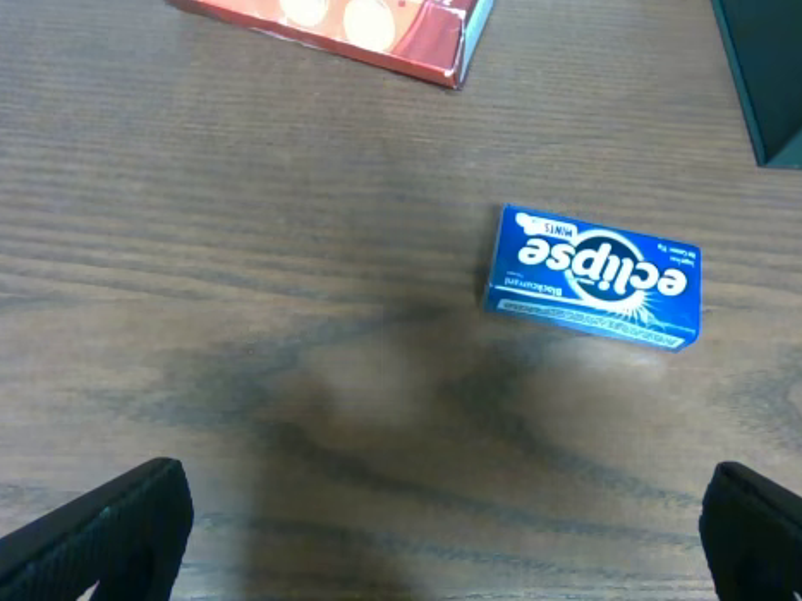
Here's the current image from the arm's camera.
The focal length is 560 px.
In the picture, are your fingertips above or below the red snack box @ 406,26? below
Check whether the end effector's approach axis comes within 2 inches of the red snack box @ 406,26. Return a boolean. false
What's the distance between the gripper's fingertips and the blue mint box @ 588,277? 4.8 inches
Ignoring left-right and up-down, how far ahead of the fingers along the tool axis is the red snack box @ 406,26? 7.1 inches
